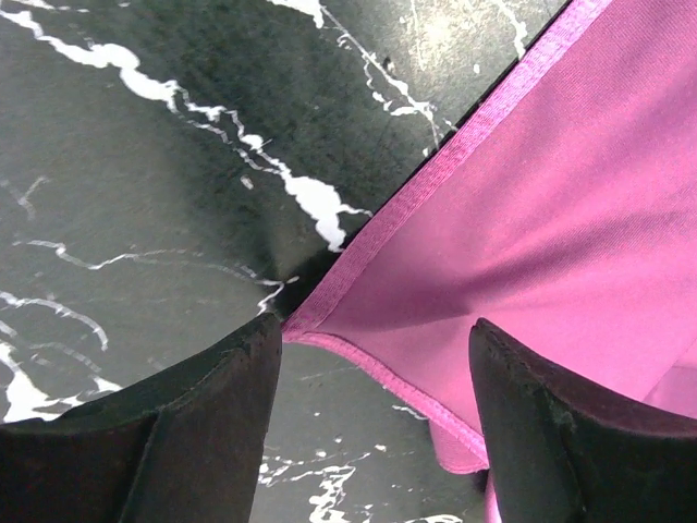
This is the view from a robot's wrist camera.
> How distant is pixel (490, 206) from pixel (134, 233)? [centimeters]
Just about 10.4 centimetres.
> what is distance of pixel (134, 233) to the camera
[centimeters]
Its depth is about 13.5 centimetres.
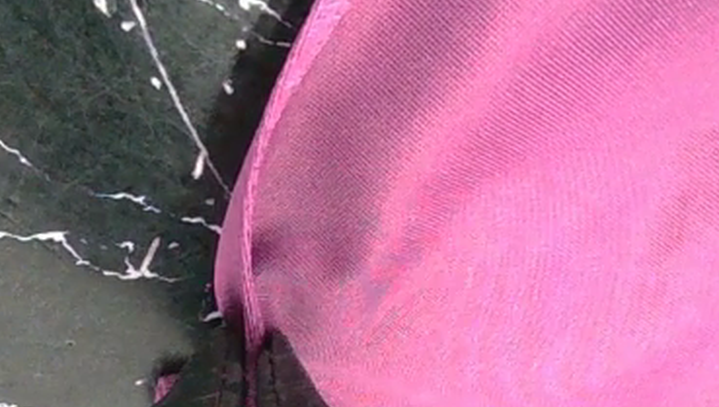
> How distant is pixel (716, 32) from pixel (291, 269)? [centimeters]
Just about 7.4 centimetres.
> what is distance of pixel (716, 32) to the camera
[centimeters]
Its depth is about 13.5 centimetres.
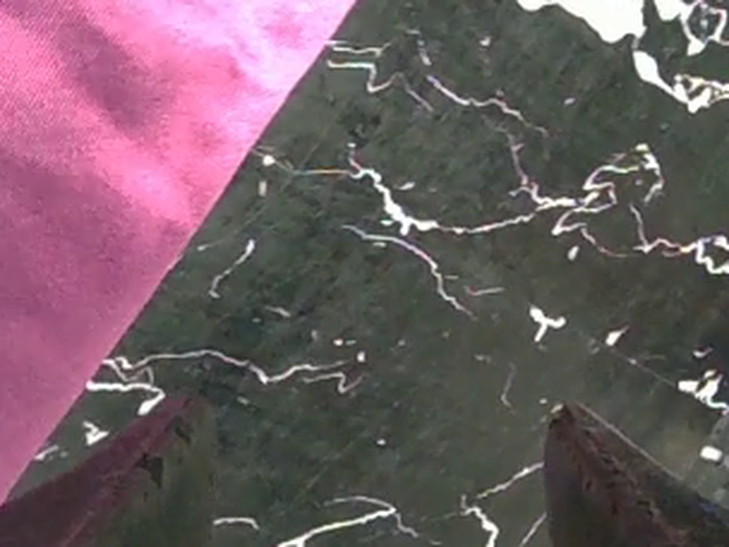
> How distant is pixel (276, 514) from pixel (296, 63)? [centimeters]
Just about 10.9 centimetres.
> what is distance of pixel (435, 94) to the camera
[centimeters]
Its depth is about 20.9 centimetres.
